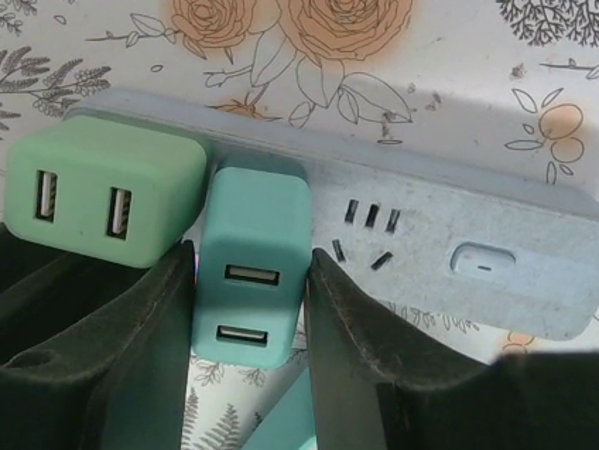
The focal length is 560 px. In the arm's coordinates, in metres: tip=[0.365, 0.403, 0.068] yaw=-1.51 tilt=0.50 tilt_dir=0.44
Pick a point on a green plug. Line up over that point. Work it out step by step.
Green plug: pixel (101, 197)
Going straight down, the gripper lands at: (249, 258)
Gap right in the image ≈ -0.030 m
Gap up in the image ≈ 0.024 m
Image right, in the arm's axes = (cos(yaw), sin(yaw)) = (cos(-1.51), sin(-1.51)) = (0.061, -0.998)
Image up, in the arm's axes = (-sin(yaw), cos(yaw)) = (0.998, 0.061)
Move = gap right × image right + gap up × image up = -0.030 × (0.061, -0.998) + 0.024 × (0.998, 0.061) = (0.022, 0.031) m
Goal = tip + move = (0.365, 0.403) + (0.022, 0.031) = (0.387, 0.434) m
Distance to move = √(0.022² + 0.031²) = 0.038 m
Lined up before the move (within 0.02 m)? 0.038 ≥ 0.02, so no
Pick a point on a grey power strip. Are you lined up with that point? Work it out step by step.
Grey power strip: pixel (479, 239)
Going straight down, the gripper lands at: (249, 258)
Gap right in the image ≈ 0.064 m
Gap up in the image ≈ -0.002 m
Image right, in the arm's axes = (cos(yaw), sin(yaw)) = (cos(-1.51), sin(-1.51)) = (0.061, -0.998)
Image up, in the arm's axes = (-sin(yaw), cos(yaw)) = (0.998, 0.061)
Move = gap right × image right + gap up × image up = 0.064 × (0.061, -0.998) + (-0.002) × (0.998, 0.061) = (0.002, -0.064) m
Goal = tip + move = (0.365, 0.403) + (0.002, -0.064) = (0.367, 0.339) m
Distance to move = √(0.002² + (-0.064)²) = 0.064 m
Lined up (within 0.02 m)? 0.064 ≥ 0.02, so no
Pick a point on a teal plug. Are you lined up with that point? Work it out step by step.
Teal plug: pixel (250, 225)
Going straight down, the gripper lands at: (249, 258)
Gap right in the image ≈ 0.004 m
Gap up in the image ≈ 0.018 m
Image right, in the arm's axes = (cos(yaw), sin(yaw)) = (cos(-1.51), sin(-1.51)) = (0.061, -0.998)
Image up, in the arm's axes = (-sin(yaw), cos(yaw)) = (0.998, 0.061)
Move = gap right × image right + gap up × image up = 0.004 × (0.061, -0.998) + 0.018 × (0.998, 0.061) = (0.018, -0.003) m
Goal = tip + move = (0.365, 0.403) + (0.018, -0.003) = (0.383, 0.400) m
Distance to move = √(0.018² + (-0.003)²) = 0.018 m
Lined up (within 0.02 m)? 0.018 < 0.02, so yes
